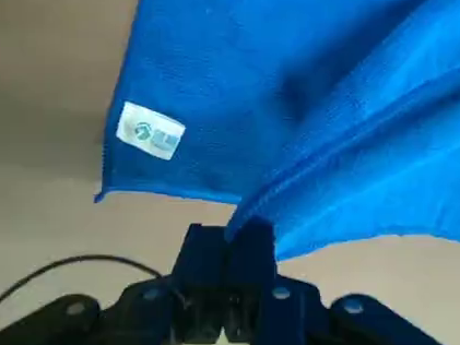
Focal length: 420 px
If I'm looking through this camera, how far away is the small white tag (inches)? 9.0
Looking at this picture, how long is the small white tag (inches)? 1.3
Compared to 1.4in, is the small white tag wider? No.
